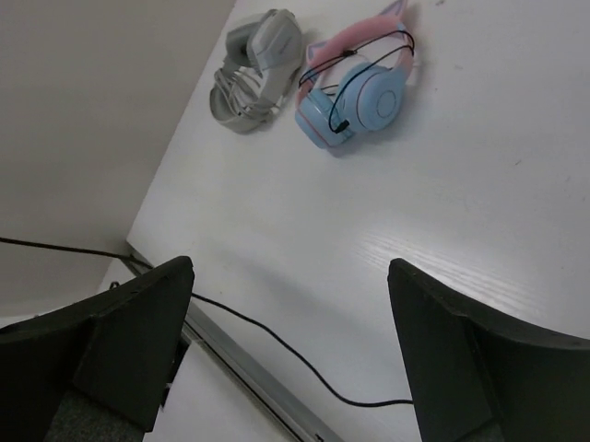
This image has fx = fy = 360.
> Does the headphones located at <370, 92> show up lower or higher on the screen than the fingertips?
In the picture, the headphones located at <370, 92> appears higher than the fingertips.
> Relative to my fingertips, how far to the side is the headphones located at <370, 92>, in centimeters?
About 8.2 cm to the right.
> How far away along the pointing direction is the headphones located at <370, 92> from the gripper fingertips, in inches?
About 11.9 in along the axis.
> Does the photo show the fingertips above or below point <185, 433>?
The fingertips appear above point <185, 433> in the photo.
